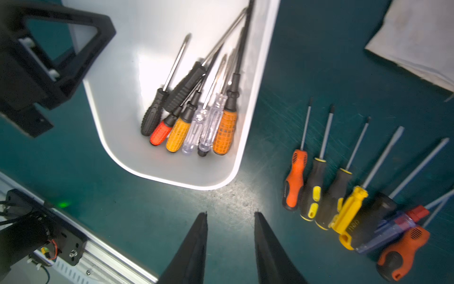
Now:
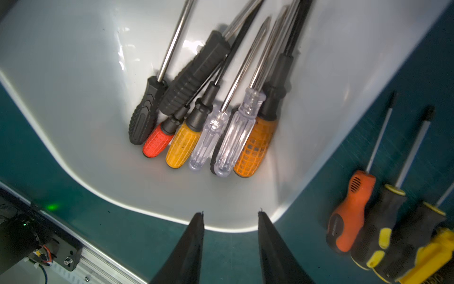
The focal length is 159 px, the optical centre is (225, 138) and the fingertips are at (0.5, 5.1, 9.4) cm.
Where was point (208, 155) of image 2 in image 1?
[195, 143]
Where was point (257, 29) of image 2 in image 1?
[220, 60]
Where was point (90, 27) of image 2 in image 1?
[124, 59]
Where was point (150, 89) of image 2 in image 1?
[158, 95]
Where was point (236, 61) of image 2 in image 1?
[210, 78]
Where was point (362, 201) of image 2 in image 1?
[300, 168]
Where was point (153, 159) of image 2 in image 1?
[157, 147]
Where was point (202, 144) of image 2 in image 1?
[191, 132]
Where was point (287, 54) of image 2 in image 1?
[237, 73]
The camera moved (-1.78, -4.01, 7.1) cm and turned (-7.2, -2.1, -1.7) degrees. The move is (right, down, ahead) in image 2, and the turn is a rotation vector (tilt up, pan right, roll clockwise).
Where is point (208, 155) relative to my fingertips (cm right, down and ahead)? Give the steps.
Same point in image 1: (195, 143)
Lens distortion: small
With the camera's turn undone = (195, 143) rotated by (7.2, 2.1, 1.7) degrees = (201, 122)
Shift in y = 122 - 155 = -33 px
Pixels from centre = 122 - 138 = -16 px
Depth = (focal length * move down - pixels from centre * move ahead) / shift = (159 * (-4.01) - (-16) * 7.1) / (-33) = (-637.59 - (-113.6)) / (-33) = -523.99 / (-33) = 15.9 cm
Right of the camera = (x - centre x) * depth / focal length = (208 - 225) * 15.9 / 159 = -1.7 cm
Down from the camera = (y - centre y) * depth / focal length = (155 - 138) * 15.9 / 159 = 1.7 cm
From the fingertips = (right, down, depth) - fingertips = (-1.7, 1.7, 15.9) - (0.5, 5.1, 9.4) = (-2.2, -3.4, 6.5) cm
Between the fingers? no
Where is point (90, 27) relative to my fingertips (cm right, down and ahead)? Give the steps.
Same point in image 1: (124, 59)
Lens distortion: small
With the camera's turn undone = (124, 59) rotated by (7.2, 2.1, 1.7) degrees = (128, 31)
Shift in x = 128 - 90 = 38 px
Pixels from centre = 128 - 225 = -97 px
Depth = (focal length * move right - pixels from centre * move ahead) / shift = (159 * (-1.78) - (-97) * 7.1) / 38 = (-283.02 - (-688.7)) / 38 = 405.68 / 38 = 10.7 cm
Right of the camera ~ -9.1 cm
Down from the camera ~ -7.0 cm
From the fingertips = (right, down, depth) - fingertips = (-9.1, -7.0, 10.7) - (0.5, 5.1, 9.4) = (-9.6, -12.1, 1.3) cm
Between the fingers? no
